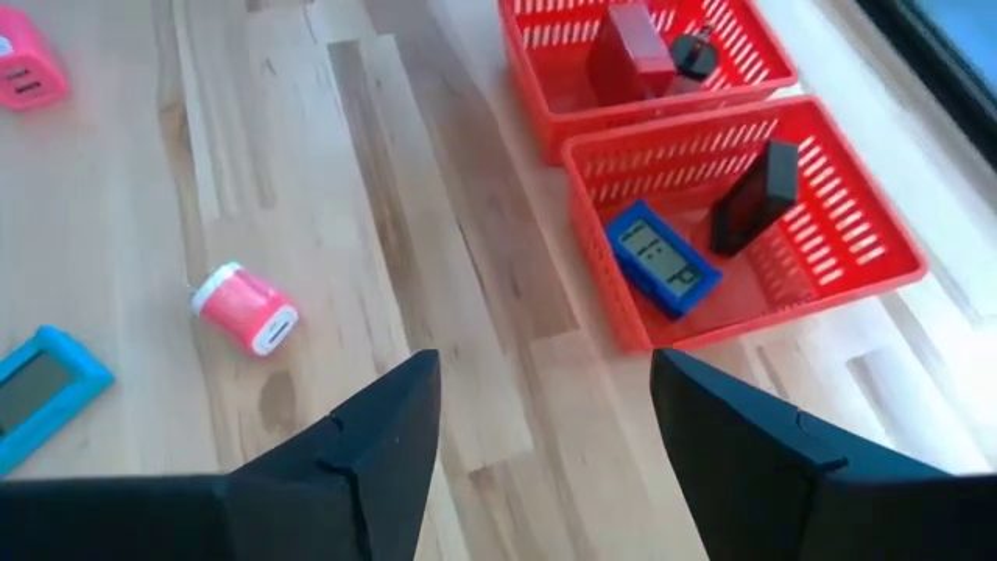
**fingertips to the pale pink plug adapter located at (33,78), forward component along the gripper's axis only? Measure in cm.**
About 19.9 centimetres along the axis.

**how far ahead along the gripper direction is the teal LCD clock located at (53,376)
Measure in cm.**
The teal LCD clock located at (53,376): 9.5 centimetres.

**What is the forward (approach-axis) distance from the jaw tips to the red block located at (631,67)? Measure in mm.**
Approximately 213 millimetres.

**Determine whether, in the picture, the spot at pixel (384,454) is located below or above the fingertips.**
The spot at pixel (384,454) appears below the fingertips in the picture.

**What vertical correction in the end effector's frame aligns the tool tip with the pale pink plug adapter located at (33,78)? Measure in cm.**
The gripper should go 6.2 centimetres up.

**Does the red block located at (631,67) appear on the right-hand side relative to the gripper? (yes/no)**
Yes.

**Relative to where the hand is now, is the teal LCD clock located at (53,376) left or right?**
Left!

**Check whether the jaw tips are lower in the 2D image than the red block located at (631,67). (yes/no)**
Yes.

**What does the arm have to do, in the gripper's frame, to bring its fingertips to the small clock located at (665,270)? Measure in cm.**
In the gripper frame, the offset from the fingertips to the small clock located at (665,270) is 7.4 centimetres to the right, 3.5 centimetres down and 15.9 centimetres forward.

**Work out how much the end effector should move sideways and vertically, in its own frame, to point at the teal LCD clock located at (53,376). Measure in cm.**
It's 21.1 centimetres to the left and 6.2 centimetres down in the gripper's frame.

